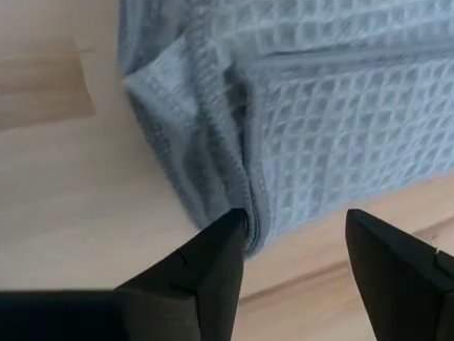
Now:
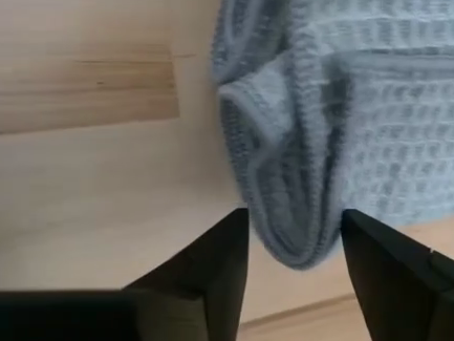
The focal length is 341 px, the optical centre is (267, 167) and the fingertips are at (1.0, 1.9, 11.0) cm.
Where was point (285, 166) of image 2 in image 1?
[214, 157]
